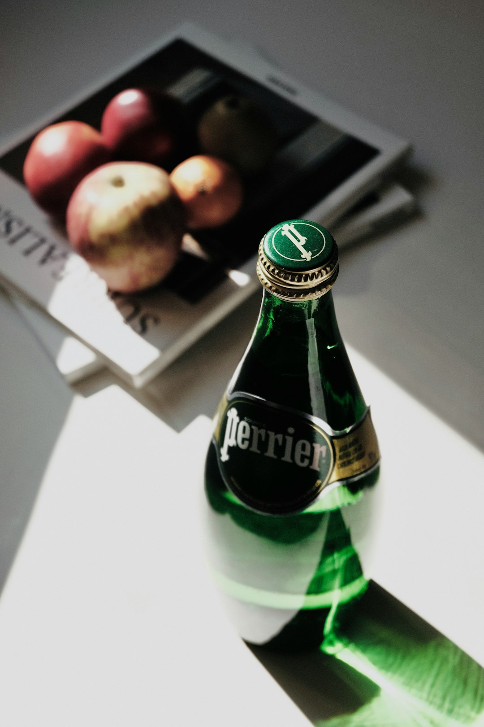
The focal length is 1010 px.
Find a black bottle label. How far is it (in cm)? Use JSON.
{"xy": [287, 453], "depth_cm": 41.2}
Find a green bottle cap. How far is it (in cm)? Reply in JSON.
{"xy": [297, 260], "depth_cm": 34.6}
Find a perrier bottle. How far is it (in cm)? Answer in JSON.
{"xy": [292, 458], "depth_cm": 41.2}
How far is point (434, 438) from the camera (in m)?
0.55
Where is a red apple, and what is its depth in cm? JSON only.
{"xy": [126, 224], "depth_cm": 55.2}
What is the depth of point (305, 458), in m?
0.41
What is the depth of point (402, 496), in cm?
52.2
